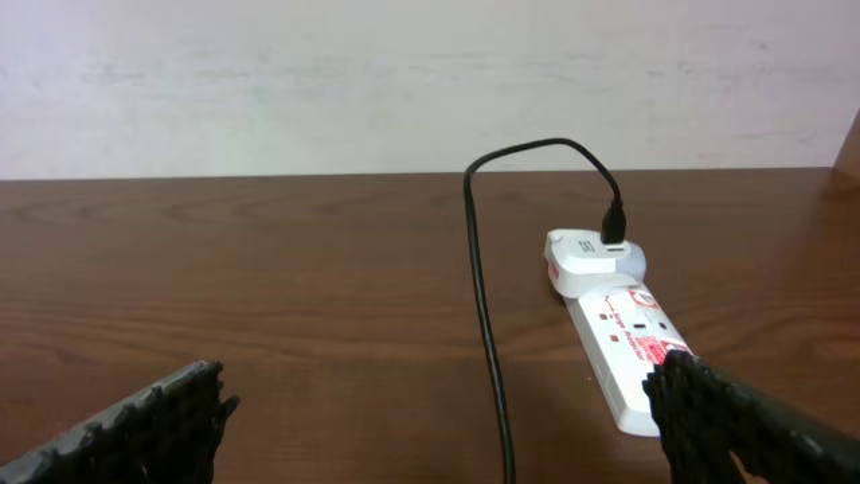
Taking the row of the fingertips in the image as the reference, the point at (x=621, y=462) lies below it.
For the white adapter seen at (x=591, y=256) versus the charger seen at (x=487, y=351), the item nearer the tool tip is the charger.
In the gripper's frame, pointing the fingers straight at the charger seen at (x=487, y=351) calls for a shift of 4.3cm right and 13.3cm down.
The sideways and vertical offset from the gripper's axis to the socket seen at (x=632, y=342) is 13.9cm right and 11.5cm down.
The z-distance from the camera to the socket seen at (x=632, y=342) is 29.5cm.
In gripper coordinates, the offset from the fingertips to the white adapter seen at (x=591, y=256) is 12.4cm right, 7.7cm down and 22.4cm forward.
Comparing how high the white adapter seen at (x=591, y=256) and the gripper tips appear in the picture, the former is higher.
